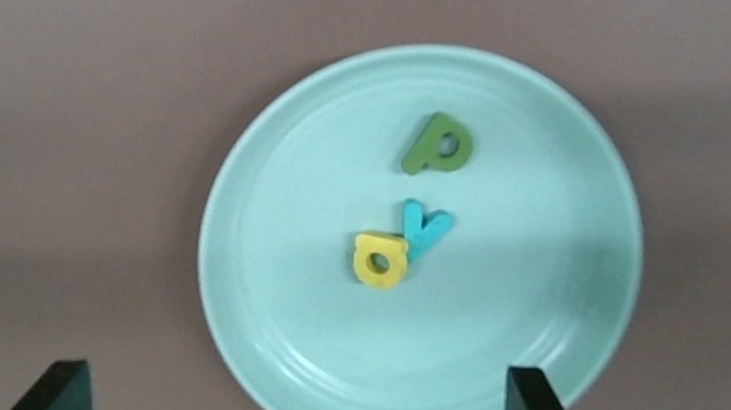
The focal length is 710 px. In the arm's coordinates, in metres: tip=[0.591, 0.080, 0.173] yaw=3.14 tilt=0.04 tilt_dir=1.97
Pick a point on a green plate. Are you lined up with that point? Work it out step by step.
Green plate: pixel (493, 327)
Spot straight below the gripper: (318, 199)
Offset right in the image ≈ 0.084 m
Offset up in the image ≈ -0.068 m
Image right, in the arm's axes = (cos(yaw), sin(yaw)) = (cos(3.14), sin(3.14)) = (-1.000, 0.002)
Image up, in the arm's axes = (-sin(yaw), cos(yaw)) = (-0.002, -1.000)
Move = offset right × image right + offset up × image up = 0.084 × (-1.000, 0.002) + (-0.068) × (-0.002, -1.000) = (-0.084, 0.068) m
New position = tip + move = (0.591, 0.080) + (-0.084, 0.068) = (0.507, 0.148) m
Length of the move = √((-0.084)² + 0.068²) = 0.108 m
Lined up (within 0.02 m)? 0.108 ≥ 0.02, so no
